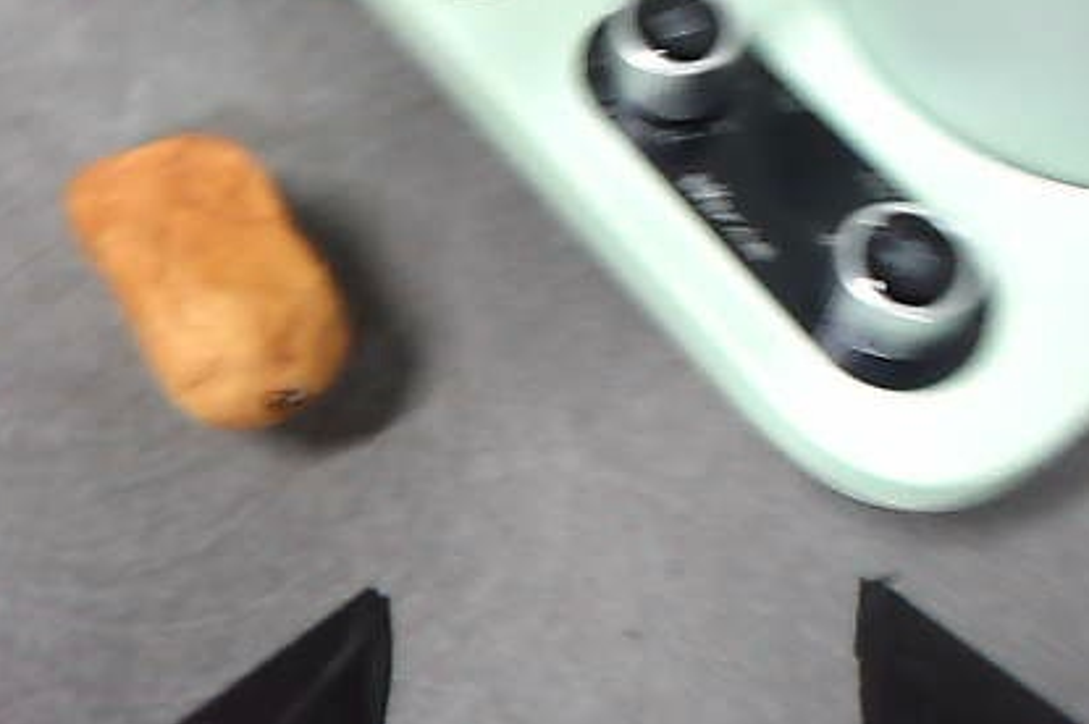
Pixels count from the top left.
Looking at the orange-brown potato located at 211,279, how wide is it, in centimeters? 4.8 centimeters
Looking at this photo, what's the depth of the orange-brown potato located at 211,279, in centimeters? 28.9 centimeters
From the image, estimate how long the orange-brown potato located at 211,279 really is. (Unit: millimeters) 82 millimeters
